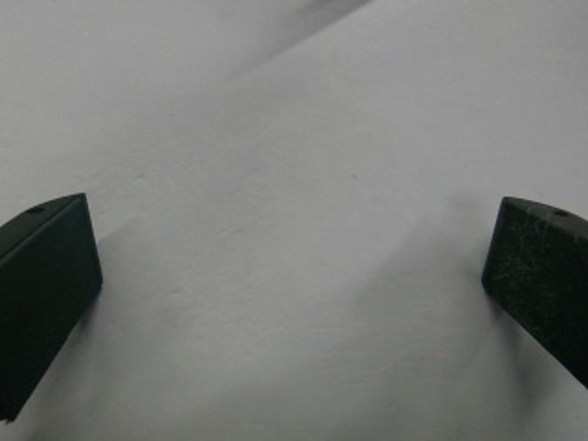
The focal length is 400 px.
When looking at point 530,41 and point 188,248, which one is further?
point 530,41

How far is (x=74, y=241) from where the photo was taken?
0.083 meters

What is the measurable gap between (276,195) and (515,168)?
8.5cm

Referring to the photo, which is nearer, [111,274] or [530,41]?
[111,274]

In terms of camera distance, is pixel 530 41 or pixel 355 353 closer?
pixel 355 353

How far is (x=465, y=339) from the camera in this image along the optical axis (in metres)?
0.128

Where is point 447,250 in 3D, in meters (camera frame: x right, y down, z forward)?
(0.050, 0.010, 0.134)

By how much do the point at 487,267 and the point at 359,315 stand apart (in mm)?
39

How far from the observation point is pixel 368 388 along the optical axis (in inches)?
4.76

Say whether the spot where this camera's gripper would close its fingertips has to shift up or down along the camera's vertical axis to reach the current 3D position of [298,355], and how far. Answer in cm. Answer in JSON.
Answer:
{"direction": "down", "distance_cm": 3.9}

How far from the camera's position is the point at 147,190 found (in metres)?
0.128

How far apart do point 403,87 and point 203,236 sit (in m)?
0.090

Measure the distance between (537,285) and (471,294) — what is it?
0.046m

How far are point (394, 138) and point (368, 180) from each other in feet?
0.062

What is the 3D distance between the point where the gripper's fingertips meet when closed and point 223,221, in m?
0.030

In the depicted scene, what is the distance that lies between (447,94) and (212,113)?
0.086 metres

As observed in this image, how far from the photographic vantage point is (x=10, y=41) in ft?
0.446

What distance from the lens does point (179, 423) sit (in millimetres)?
113

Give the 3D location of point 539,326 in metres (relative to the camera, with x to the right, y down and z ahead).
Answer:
(0.051, 0.022, 0.087)

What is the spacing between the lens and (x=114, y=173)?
12.9 cm

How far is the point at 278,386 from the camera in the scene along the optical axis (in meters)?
0.118

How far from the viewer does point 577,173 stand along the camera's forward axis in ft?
0.483

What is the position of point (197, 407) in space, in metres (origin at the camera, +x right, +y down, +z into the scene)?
(-0.028, 0.054, 0.114)

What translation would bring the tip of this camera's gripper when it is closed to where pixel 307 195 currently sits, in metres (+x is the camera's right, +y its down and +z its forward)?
(0.003, -0.010, 0.022)

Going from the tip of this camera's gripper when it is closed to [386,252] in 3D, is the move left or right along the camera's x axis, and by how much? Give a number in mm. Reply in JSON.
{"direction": "right", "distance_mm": 28}
